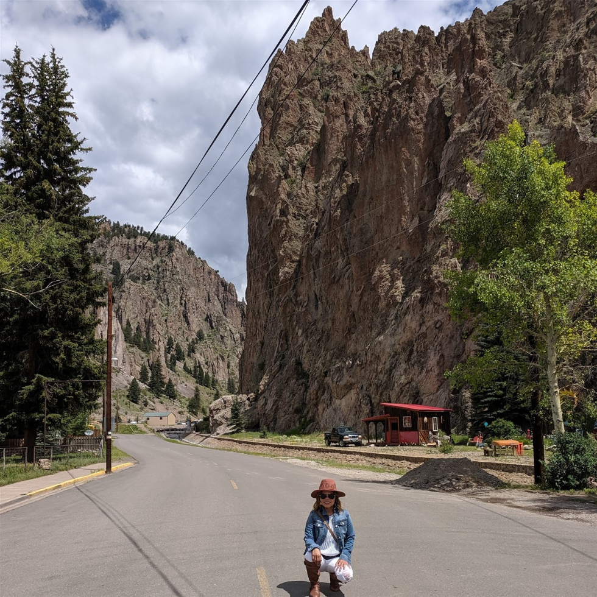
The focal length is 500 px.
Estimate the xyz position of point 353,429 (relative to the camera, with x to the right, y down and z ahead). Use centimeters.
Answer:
(553, 1310, 5028)

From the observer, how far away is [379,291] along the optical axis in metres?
52.6

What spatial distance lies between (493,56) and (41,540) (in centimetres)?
6621

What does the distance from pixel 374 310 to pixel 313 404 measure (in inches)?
589

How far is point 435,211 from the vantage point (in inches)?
1905

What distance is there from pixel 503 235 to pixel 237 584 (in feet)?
48.1

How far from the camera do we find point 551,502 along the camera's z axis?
12.4m

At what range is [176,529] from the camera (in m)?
8.81

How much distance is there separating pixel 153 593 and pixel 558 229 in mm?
15028

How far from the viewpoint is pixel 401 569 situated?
612cm

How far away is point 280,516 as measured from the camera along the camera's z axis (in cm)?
1018

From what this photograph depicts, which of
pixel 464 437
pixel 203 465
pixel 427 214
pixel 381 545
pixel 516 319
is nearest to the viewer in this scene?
pixel 381 545

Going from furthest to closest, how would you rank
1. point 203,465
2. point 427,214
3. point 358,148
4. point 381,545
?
point 358,148, point 427,214, point 203,465, point 381,545

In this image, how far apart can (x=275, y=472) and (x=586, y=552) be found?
15753 mm

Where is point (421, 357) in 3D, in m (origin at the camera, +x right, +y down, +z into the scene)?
(10.89, 5.27, 44.50)

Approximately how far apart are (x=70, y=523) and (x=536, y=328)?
45.3ft

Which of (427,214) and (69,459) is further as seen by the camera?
(427,214)

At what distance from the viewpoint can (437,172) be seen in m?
52.1

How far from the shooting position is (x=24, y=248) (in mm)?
21375

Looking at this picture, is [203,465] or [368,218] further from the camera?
[368,218]

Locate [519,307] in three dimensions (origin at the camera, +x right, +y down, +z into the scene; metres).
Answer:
(6.46, 0.28, 14.67)

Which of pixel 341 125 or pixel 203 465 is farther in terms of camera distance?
pixel 341 125

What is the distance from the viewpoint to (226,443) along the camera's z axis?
56125mm
